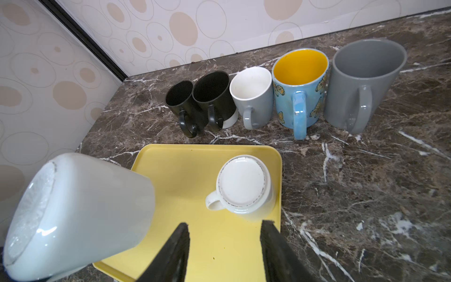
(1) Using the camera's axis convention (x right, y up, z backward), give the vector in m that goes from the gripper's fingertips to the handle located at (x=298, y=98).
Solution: (0.112, 0.109, -0.144)
